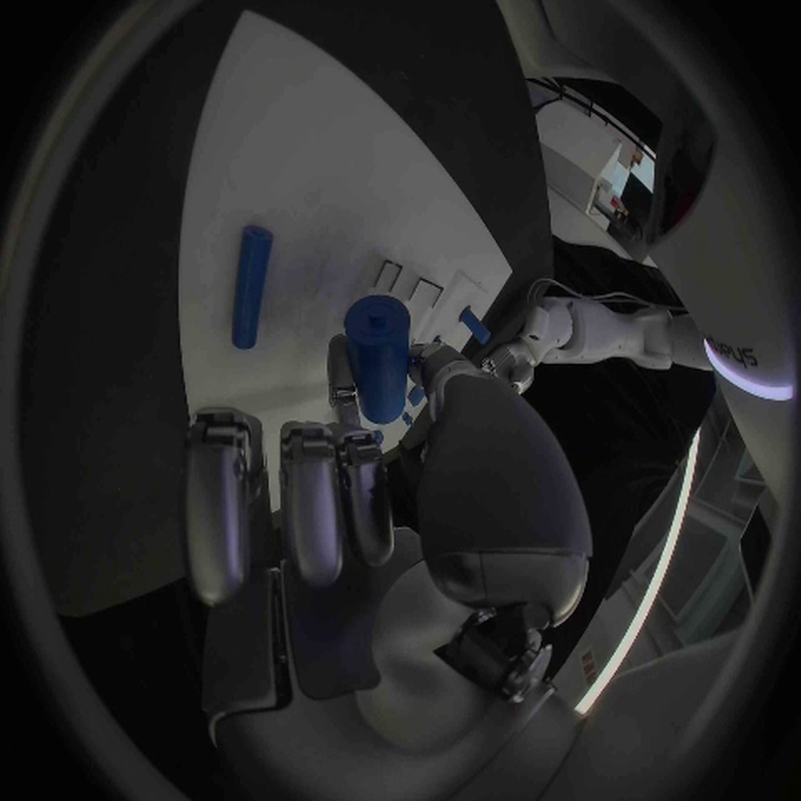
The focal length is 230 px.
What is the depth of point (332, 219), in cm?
10.8
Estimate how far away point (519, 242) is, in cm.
27.1
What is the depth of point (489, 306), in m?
0.34
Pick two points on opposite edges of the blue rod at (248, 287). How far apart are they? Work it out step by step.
Real size ≈ 5.1 cm
Opposite edges: (240, 347), (258, 227)
Size in the image = √((258 - 240)² + (347 - 227)²) = 121 px
